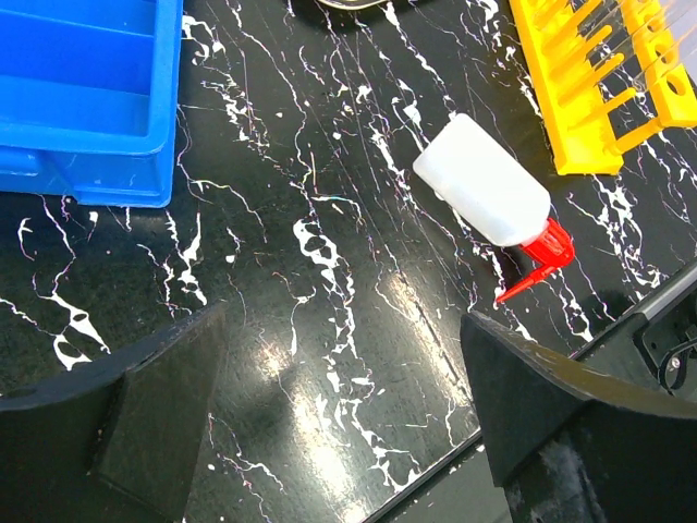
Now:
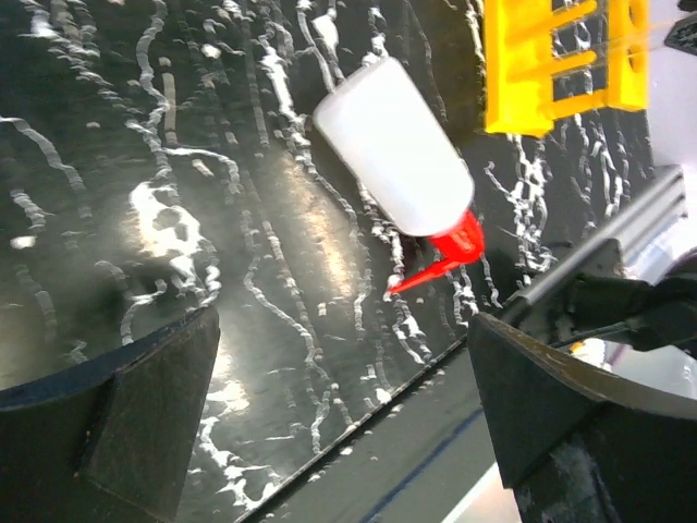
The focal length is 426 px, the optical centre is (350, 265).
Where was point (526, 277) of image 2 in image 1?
[637, 293]
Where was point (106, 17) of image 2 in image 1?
[272, 125]
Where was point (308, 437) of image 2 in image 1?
[442, 429]
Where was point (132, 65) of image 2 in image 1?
[289, 149]
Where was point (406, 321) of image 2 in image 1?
[518, 329]
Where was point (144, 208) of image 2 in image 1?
[300, 236]
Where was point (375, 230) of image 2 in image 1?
[475, 250]
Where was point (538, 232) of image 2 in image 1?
[638, 251]
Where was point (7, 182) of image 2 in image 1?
[222, 223]
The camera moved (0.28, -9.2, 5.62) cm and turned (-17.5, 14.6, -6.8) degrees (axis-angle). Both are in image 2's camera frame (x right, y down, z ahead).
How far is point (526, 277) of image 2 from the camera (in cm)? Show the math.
Same point in image 1: (637, 293)
Lens distortion: small
With the camera's turn undone = (637, 293) rotated by (17.5, -14.6, 6.8) degrees = (505, 190)
Shift in y = 190 − 277 = -87 px
Pixels from centre = 190 − 265 = -75 px
Depth = (focal length × move down − pixels from centre × move ahead) / shift = (426 × (-9.2) − (-75) × 5.62) / (-87) = (-3919.2 − (-421.5)) / (-87) = -3497.7 / (-87) = 40.2 cm
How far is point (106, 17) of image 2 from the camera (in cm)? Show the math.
Same point in image 1: (272, 125)
Lens distortion: small
With the camera's turn undone = (272, 125) rotated by (17.5, -14.6, 6.8) degrees = (156, -83)
Shift in y = -83 − 17 = -100 px
Pixels from centre = -83 − 265 = -348 px
Depth = (focal length × move down − pixels from centre × move ahead) / shift = (426 × (-9.2) − (-348) × 5.62) / (-100) = (-3919.2 − (-1955.76)) / (-100) = -1963.44 / (-100) = 19.6 cm
